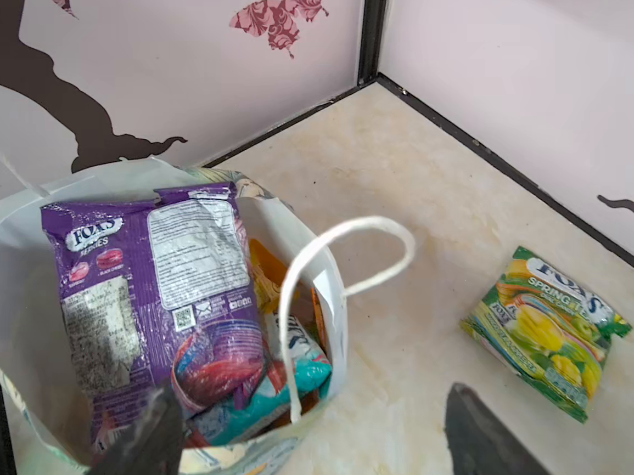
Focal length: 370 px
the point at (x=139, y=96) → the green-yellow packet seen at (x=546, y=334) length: 594 millimeters.
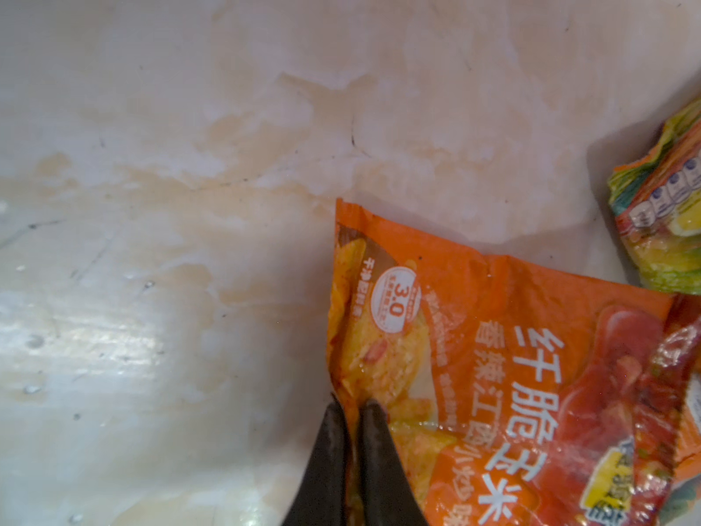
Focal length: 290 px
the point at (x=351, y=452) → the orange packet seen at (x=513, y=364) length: 57 millimeters.
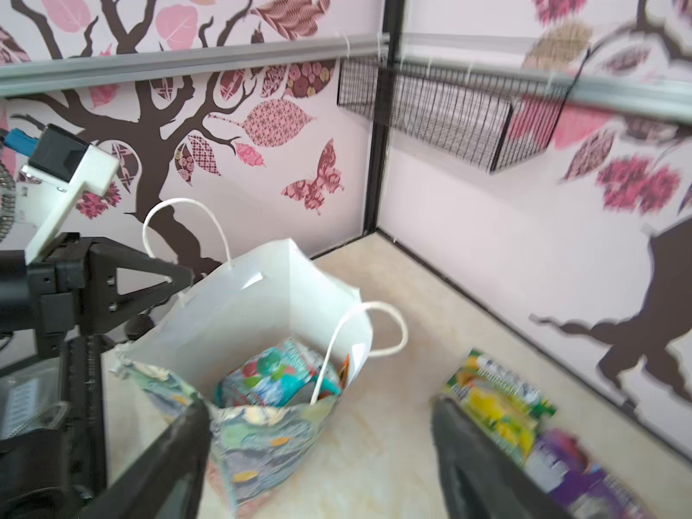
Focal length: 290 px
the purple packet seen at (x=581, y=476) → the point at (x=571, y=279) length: 286 millimeters.
